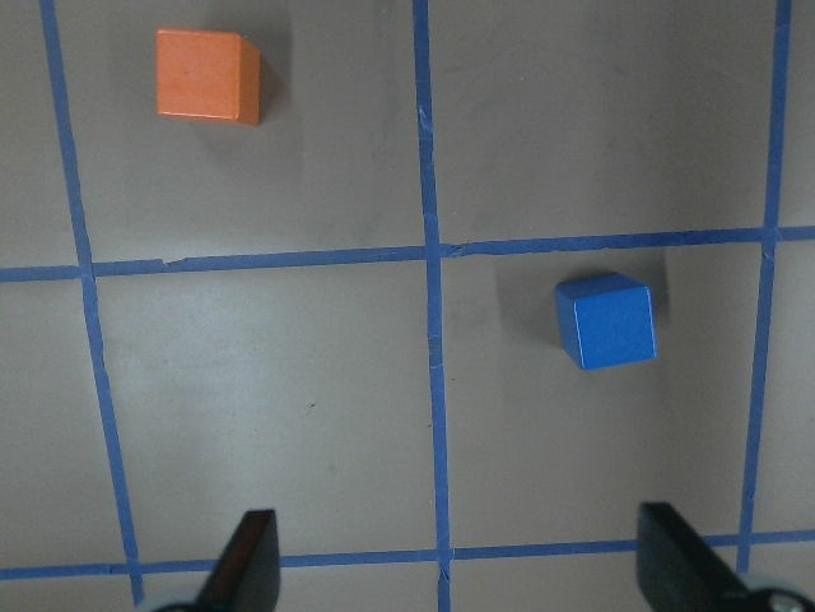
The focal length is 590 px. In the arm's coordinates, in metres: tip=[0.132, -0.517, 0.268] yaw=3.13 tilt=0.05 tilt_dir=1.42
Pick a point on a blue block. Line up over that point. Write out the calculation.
Blue block: pixel (604, 311)
Spot straight below the gripper: (430, 332)
Error right in the picture ≈ 0.109 m
Error up in the picture ≈ 0.021 m
Picture right, in the arm's axes = (cos(yaw), sin(yaw)) = (cos(3.13), sin(3.13)) = (-1.000, 0.012)
Picture up, in the arm's axes = (-sin(yaw), cos(yaw)) = (-0.012, -1.000)
Move = error right * picture right + error up * picture up = 0.109 * (-1.000, 0.012) + 0.021 * (-0.012, -1.000) = (-0.109, -0.020) m
Target = tip + move = (0.132, -0.517) + (-0.109, -0.020) = (0.023, -0.537) m
Length of the move = sqrt((-0.109)^2 + (-0.020)^2) = 0.111 m
Lined up before moving (within 0.02 m)? 0.111 >= 0.02, so no
